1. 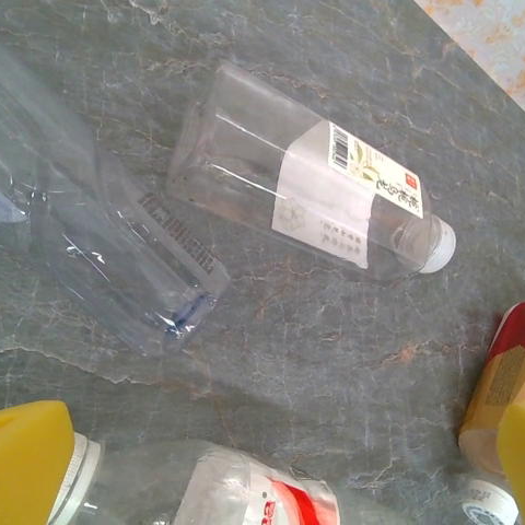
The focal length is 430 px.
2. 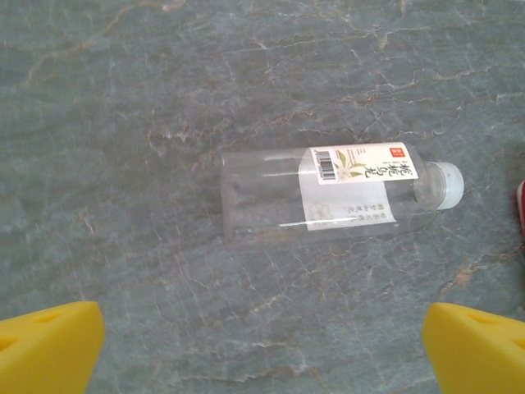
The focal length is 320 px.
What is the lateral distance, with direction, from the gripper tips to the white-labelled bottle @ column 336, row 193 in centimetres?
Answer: right by 5.5
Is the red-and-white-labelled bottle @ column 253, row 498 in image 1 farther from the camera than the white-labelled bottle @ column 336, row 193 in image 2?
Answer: nope
